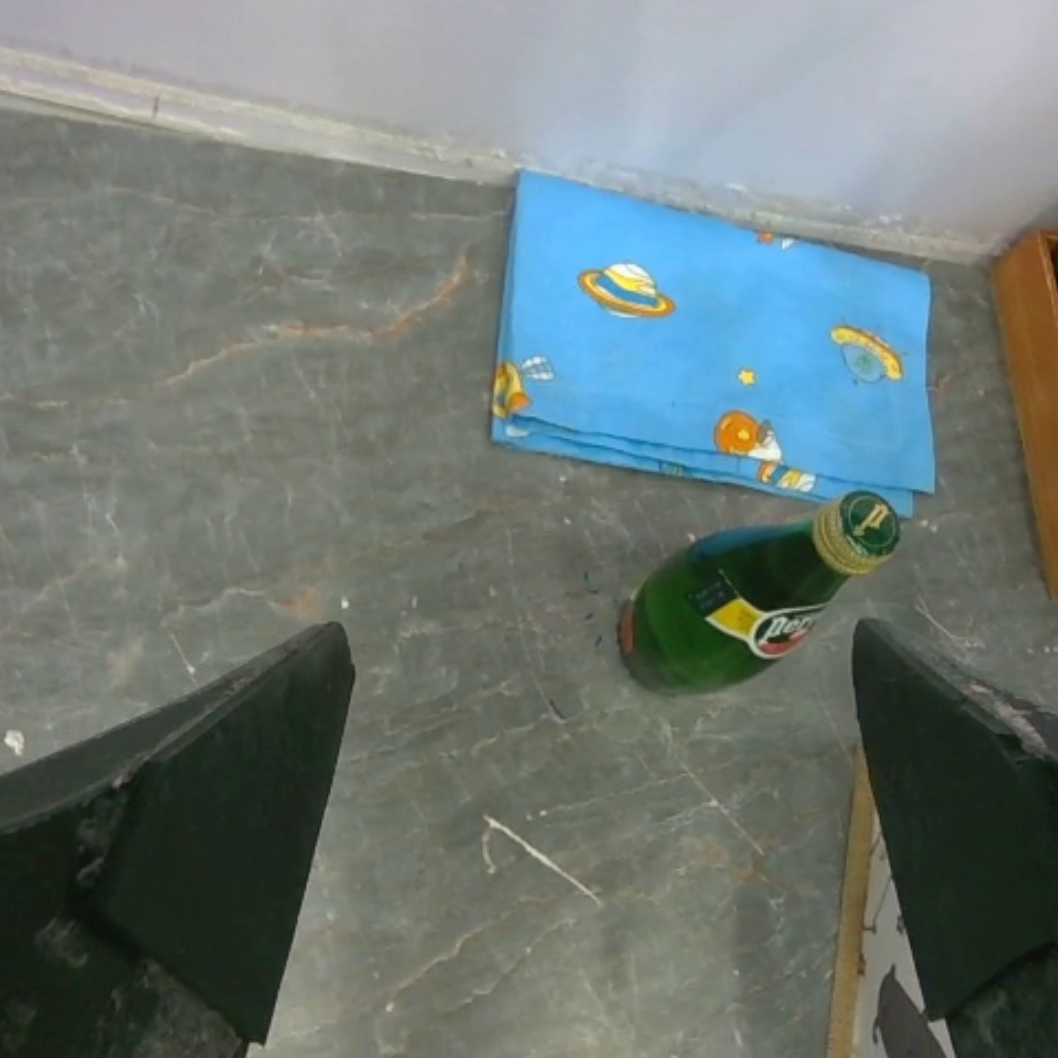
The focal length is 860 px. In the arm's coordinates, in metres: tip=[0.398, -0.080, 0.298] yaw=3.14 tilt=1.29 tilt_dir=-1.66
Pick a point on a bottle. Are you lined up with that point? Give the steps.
Bottle: at (732, 600)
Spot straight below the gripper: (417, 796)
Offset right in the picture ≈ 0.107 m
Offset up in the picture ≈ 0.067 m
Picture right, in the arm's axes = (cos(yaw), sin(yaw)) = (cos(3.14), sin(3.14)) = (-1.000, 0.002)
Picture up, in the arm's axes = (-sin(yaw), cos(yaw)) = (-0.002, -1.000)
Move = offset right · picture right + offset up · picture up = 0.107 · (-1.000, 0.002) + 0.067 · (-0.002, -1.000) = (-0.107, -0.067) m
New position = tip + move = (0.398, -0.080) + (-0.107, -0.067) = (0.291, -0.147) m
Length of the move = √((-0.107)² + (-0.067)²) = 0.126 m
Lined up (within 0.02 m)? 0.126 ≥ 0.02, so no
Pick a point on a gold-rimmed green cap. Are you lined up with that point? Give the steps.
Gold-rimmed green cap: at (858, 527)
Spot straight below the gripper: (417, 796)
Offset right in the picture ≈ 0.121 m
Offset up in the picture ≈ 0.073 m
Picture right, in the arm's axes = (cos(yaw), sin(yaw)) = (cos(3.14), sin(3.14)) = (-1.000, 0.002)
Picture up, in the arm's axes = (-sin(yaw), cos(yaw)) = (-0.002, -1.000)
Move = offset right · picture right + offset up · picture up = 0.121 · (-1.000, 0.002) + 0.073 · (-0.002, -1.000) = (-0.121, -0.073) m
New position = tip + move = (0.398, -0.080) + (-0.121, -0.073) = (0.277, -0.153) m
Length of the move = √((-0.121)² + (-0.073)²) = 0.141 m
Lined up (within 0.02 m)? 0.141 ≥ 0.02, so no
